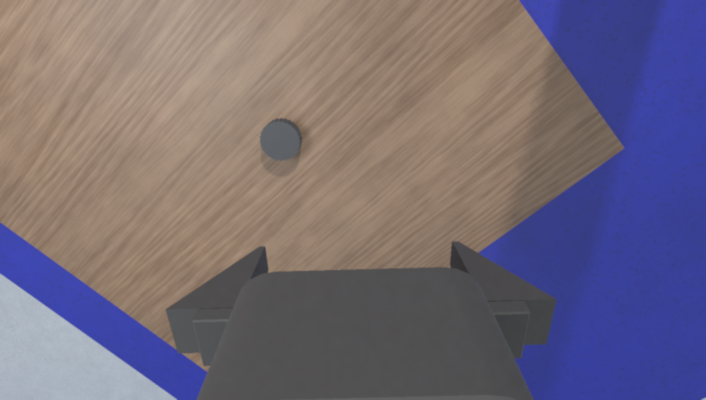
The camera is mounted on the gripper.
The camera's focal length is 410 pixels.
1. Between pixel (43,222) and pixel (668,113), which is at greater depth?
pixel (43,222)
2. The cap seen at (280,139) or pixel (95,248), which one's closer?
cap seen at (280,139)
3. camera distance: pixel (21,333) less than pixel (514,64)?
no
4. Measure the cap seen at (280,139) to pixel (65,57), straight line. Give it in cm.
17.4
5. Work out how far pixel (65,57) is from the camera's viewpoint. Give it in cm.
31.1
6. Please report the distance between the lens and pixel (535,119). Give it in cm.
31.8
